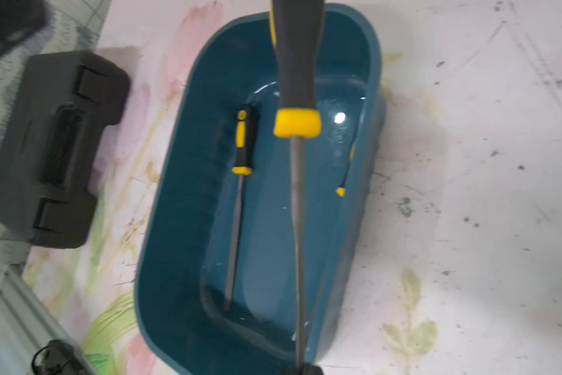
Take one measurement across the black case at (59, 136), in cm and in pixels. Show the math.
Real span: about 22.4 cm
Edges: (29, 242), (84, 51)
Apparent span = sqrt((84 - 29)^2 + (242 - 51)^2) = 199 px
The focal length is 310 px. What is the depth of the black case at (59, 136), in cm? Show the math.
Depth = focal length * real span / apparent span = 310 * 22.4 / 199 = 34.9 cm
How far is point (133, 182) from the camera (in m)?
0.388
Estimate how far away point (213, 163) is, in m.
0.285
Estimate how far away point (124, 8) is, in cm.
47.6
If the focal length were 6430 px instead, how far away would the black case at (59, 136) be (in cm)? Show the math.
Depth = focal length * real span / apparent span = 6430 * 22.4 / 199 = 723.8 cm
